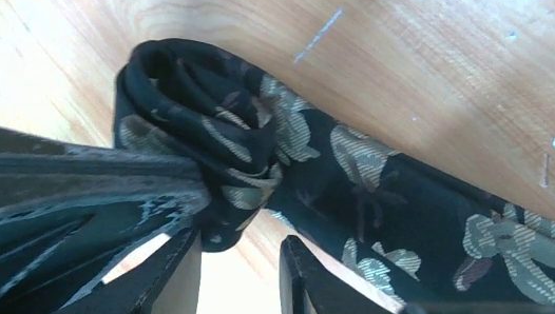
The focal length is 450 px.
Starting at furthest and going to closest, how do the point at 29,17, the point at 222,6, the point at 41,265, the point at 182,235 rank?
the point at 29,17, the point at 222,6, the point at 182,235, the point at 41,265

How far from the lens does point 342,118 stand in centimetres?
14.5

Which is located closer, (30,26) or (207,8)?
(207,8)

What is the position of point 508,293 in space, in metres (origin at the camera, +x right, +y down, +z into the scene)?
(0.060, 0.036, 0.118)

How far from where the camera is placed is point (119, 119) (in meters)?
0.145

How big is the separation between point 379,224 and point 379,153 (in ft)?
0.071

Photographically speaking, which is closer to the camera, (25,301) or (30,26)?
(25,301)

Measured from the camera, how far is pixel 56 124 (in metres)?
0.243

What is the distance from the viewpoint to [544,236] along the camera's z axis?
0.113 meters

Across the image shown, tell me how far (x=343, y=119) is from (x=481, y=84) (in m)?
0.041

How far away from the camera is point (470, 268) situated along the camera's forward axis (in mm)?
122

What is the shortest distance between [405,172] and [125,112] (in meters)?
0.088

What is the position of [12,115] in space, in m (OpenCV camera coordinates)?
(-0.161, -0.025, 0.267)

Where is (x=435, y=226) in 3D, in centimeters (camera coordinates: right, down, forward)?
(4.3, 1.9, 12.5)

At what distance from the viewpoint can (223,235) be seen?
149 millimetres

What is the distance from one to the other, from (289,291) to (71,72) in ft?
0.564

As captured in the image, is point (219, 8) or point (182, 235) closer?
point (182, 235)

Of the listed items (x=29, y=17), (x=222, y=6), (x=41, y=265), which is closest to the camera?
(x=41, y=265)

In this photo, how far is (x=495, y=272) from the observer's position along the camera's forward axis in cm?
11.8

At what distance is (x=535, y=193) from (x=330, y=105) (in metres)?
0.062

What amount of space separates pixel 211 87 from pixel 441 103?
0.070m

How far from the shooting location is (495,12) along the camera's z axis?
0.113 metres

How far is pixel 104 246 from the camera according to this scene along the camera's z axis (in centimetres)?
12.5
